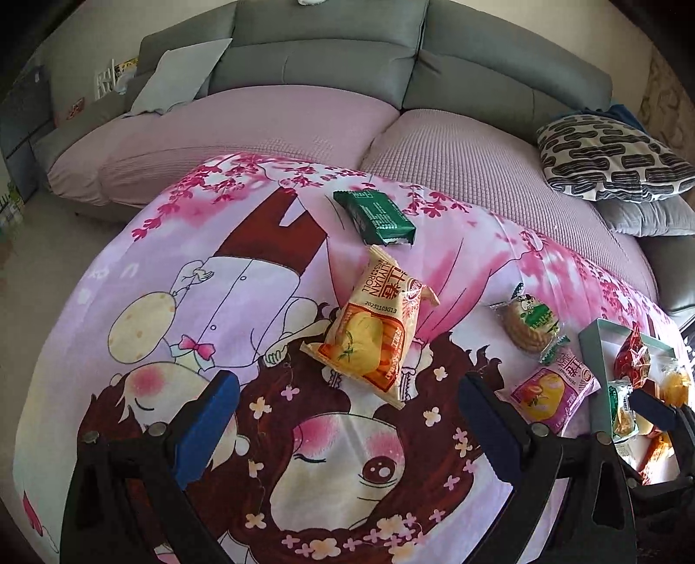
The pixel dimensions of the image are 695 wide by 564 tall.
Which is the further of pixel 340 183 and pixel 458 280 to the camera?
pixel 340 183

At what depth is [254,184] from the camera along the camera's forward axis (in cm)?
27.5

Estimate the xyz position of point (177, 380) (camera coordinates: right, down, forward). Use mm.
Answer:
(-113, 54, 146)

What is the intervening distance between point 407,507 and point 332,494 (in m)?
0.048

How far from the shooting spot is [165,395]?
5.50 inches

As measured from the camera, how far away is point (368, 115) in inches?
21.50

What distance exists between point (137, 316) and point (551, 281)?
16.05 inches

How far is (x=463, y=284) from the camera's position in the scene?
226 millimetres

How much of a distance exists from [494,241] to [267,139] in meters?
0.406

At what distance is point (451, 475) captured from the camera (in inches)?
5.36

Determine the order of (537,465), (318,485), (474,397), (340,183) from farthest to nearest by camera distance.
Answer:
(340,183), (318,485), (474,397), (537,465)

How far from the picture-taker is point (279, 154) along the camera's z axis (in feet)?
1.224

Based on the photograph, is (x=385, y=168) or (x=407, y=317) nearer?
(x=407, y=317)

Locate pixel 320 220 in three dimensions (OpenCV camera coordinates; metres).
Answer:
(-0.025, -0.074, 0.244)

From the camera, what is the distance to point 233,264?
199mm

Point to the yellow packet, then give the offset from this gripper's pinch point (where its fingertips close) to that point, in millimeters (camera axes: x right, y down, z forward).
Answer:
(376, 329), offset (18, -17, 25)

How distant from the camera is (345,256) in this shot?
0.220 m

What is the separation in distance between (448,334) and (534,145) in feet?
2.702
